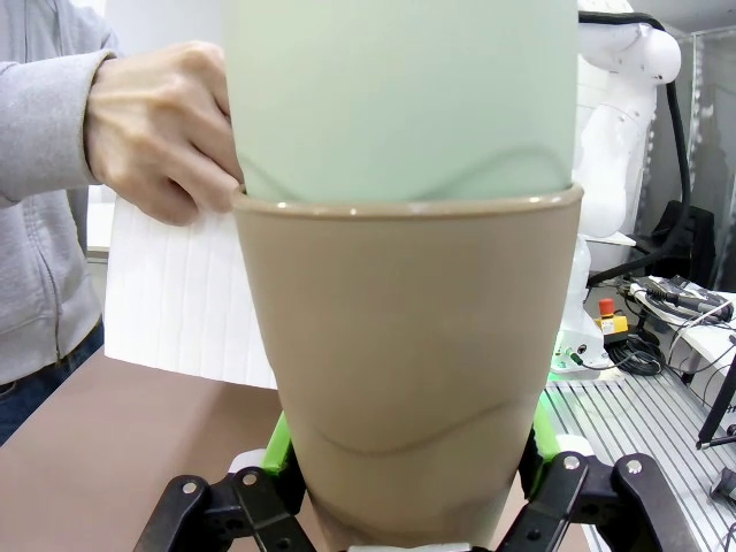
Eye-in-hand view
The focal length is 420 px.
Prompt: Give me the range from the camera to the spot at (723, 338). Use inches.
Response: 28.2 in

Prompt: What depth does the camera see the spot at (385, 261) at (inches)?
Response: 2.5 in

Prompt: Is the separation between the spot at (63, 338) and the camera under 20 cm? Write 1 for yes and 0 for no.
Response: 0

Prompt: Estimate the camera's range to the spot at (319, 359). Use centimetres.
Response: 7.6 cm

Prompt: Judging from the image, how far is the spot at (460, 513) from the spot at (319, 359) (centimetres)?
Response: 5.7 cm

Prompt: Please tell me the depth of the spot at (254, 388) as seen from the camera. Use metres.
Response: 0.480 m

